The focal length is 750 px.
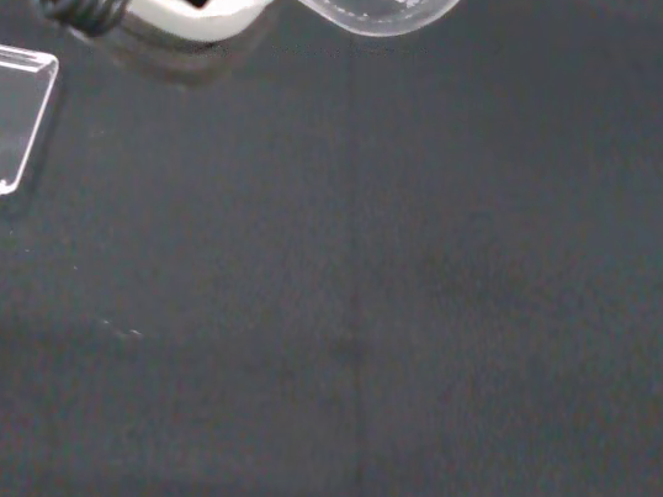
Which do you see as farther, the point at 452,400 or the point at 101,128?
the point at 101,128

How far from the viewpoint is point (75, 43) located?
42.0cm

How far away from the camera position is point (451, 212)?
413 mm

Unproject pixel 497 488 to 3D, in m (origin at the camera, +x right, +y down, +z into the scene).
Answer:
(0.071, 0.103, 0.322)

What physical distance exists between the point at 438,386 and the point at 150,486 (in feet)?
0.433

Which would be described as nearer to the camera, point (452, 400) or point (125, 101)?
point (452, 400)

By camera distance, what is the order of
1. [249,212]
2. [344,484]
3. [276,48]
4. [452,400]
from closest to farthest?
[344,484] → [452,400] → [249,212] → [276,48]

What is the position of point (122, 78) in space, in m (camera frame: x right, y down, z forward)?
(-0.113, -0.093, 0.414)

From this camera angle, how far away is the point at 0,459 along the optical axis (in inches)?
11.12

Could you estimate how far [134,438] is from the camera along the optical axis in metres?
0.299

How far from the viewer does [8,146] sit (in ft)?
1.208

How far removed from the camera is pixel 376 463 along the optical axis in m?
0.316

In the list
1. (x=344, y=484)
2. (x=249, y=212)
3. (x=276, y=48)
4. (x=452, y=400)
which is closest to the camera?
(x=344, y=484)

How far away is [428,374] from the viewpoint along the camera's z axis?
0.347 meters

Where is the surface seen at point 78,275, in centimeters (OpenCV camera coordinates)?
(-11.1, 1.2, 33.5)

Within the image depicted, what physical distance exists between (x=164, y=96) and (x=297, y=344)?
6.49 inches

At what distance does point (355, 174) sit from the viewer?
413mm

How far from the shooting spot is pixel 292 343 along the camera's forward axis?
0.339 m

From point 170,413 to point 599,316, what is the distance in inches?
8.88

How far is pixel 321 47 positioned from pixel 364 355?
0.719ft

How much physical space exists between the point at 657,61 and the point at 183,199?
1.268 ft

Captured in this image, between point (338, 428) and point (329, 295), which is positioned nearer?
point (338, 428)
